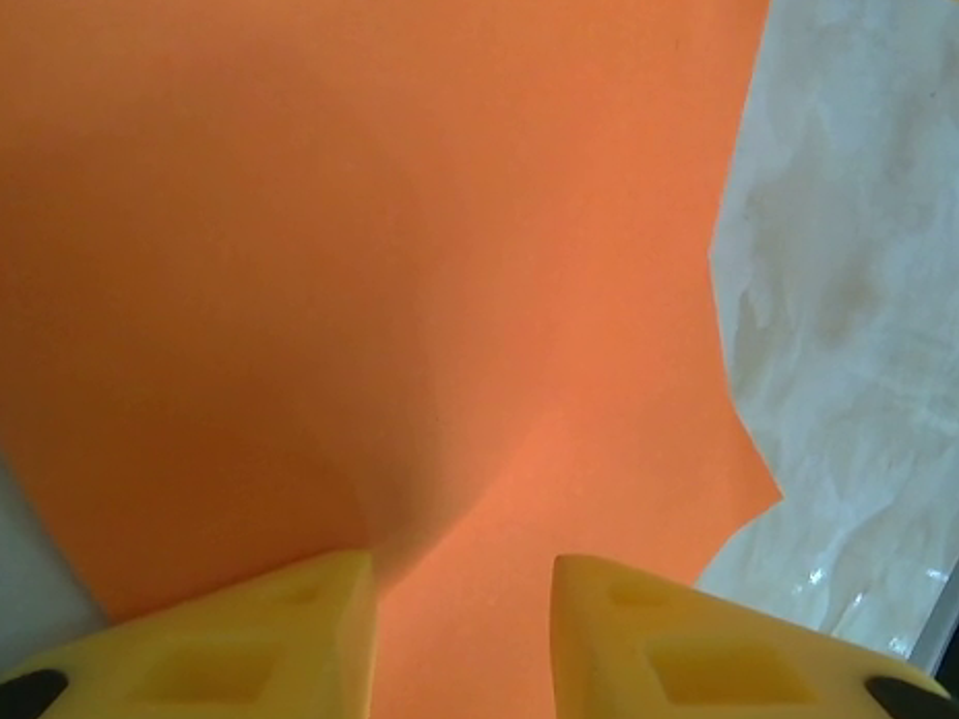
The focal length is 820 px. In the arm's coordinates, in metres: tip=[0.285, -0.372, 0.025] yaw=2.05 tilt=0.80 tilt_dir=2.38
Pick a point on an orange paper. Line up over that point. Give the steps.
Orange paper: pixel (280, 131)
Where the gripper would land: (410, 558)
Gap right in the image ~ -0.016 m
Gap up in the image ~ 0.052 m
Image right, in the arm's axes = (cos(yaw), sin(yaw)) = (cos(2.05), sin(2.05)) = (-0.461, 0.887)
Image up, in the arm's axes = (-sin(yaw), cos(yaw)) = (-0.887, -0.461)
Move = gap right * image right + gap up * image up = -0.016 * (-0.461, 0.887) + 0.052 * (-0.887, -0.461) = (-0.039, -0.038) m
Target = tip + move = (0.285, -0.372) + (-0.039, -0.038) = (0.246, -0.410) m
Length of the move = sqrt((-0.039)**2 + (-0.038)**2) = 0.054 m
Already lined up (within 0.02 m)? 0.054 >= 0.02, so no
